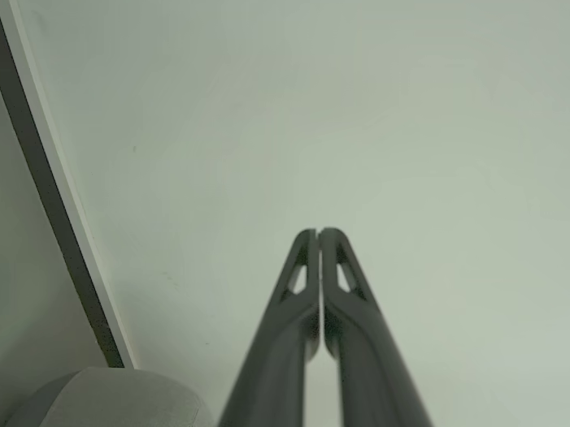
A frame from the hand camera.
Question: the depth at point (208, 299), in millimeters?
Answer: Roughly 831 mm.

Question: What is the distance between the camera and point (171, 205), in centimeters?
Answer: Roughly 72.2 cm.

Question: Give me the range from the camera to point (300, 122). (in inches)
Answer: Roughly 24.5 in.

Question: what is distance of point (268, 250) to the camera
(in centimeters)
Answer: Roughly 75.4 cm.

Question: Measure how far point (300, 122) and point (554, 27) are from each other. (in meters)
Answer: Roughly 0.386 m.

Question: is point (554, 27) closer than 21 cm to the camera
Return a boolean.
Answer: False

